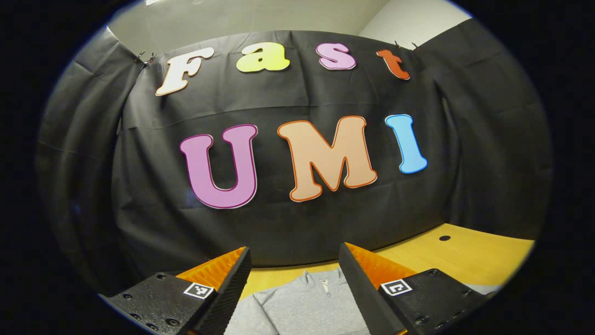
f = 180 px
Operator: What's the depth of the point at 306,74 in this frame?
Robot: 65.0 centimeters
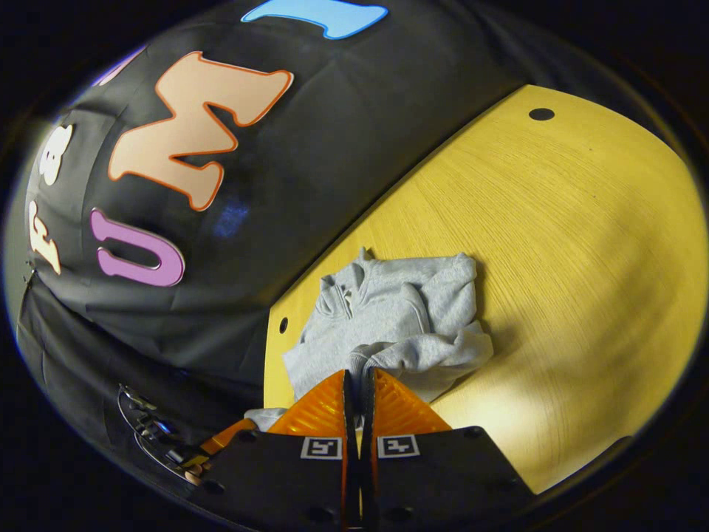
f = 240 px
Operator: What's the depth of the point at 257,276 in this frame?
Robot: 60.2 centimeters
